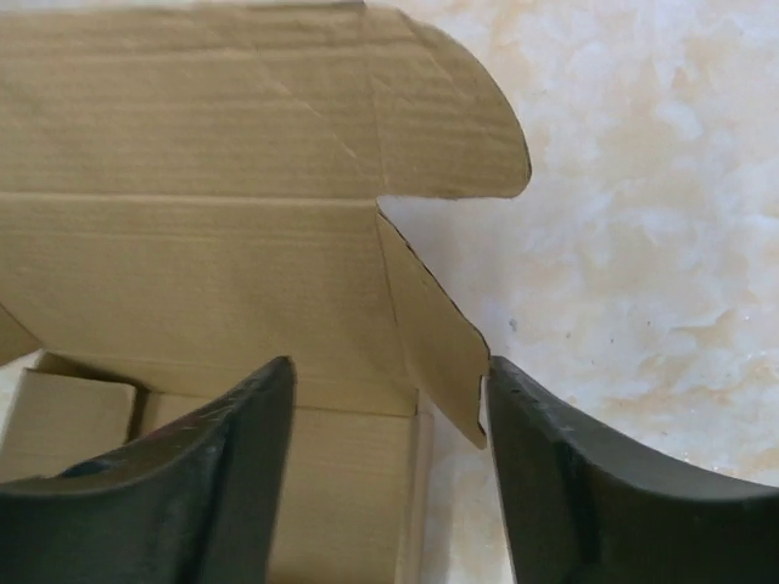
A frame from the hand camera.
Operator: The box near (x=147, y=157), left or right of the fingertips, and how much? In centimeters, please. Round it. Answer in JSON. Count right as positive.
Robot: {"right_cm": -7}
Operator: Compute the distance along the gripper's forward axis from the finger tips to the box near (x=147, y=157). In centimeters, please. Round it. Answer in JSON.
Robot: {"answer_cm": 4}
